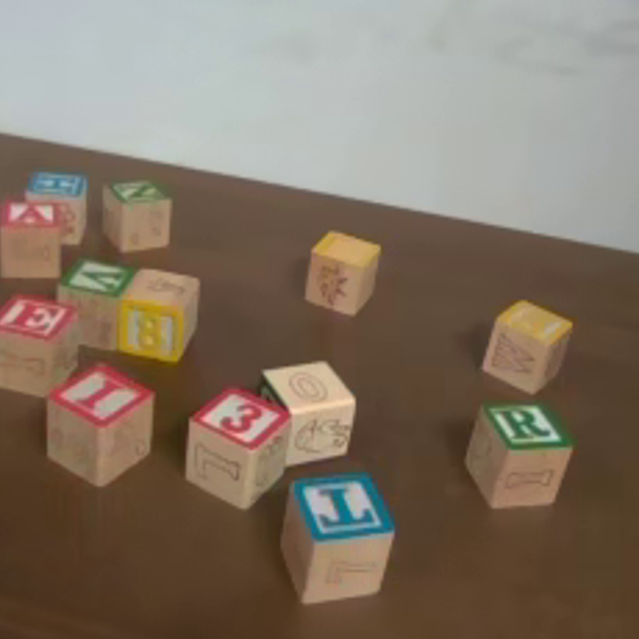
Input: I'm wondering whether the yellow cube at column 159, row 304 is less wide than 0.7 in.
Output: no
